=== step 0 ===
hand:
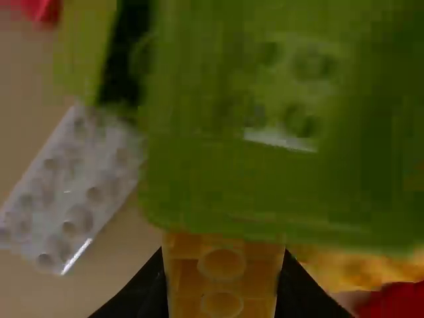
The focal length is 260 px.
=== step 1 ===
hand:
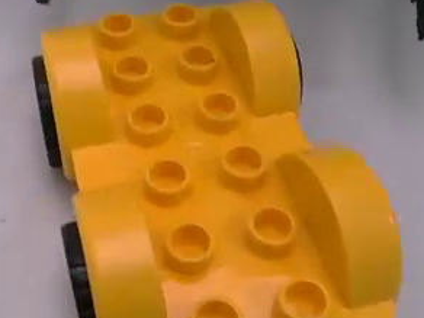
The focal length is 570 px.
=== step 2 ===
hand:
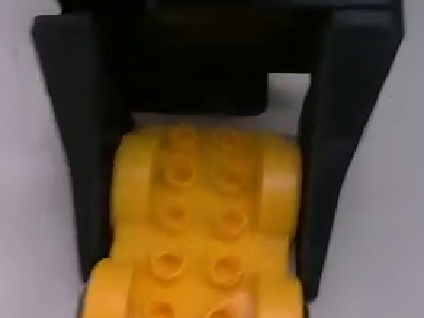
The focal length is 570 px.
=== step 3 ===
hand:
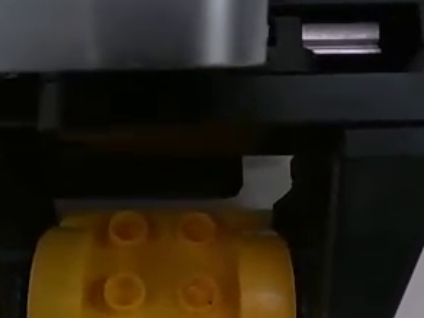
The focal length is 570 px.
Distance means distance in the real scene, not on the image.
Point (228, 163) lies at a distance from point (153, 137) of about 5.1 cm.
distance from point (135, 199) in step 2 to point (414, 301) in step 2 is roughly 9.5 cm
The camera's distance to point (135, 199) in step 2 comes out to 16.5 cm.
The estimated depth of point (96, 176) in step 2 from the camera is 16.2 cm.
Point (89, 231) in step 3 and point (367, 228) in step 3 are 5.1 cm apart.
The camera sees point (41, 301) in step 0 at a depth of 11.9 cm.
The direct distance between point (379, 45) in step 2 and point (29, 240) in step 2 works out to 12.6 cm.
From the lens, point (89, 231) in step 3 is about 10.9 cm away.
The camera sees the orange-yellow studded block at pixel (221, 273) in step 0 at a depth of 7.2 cm.
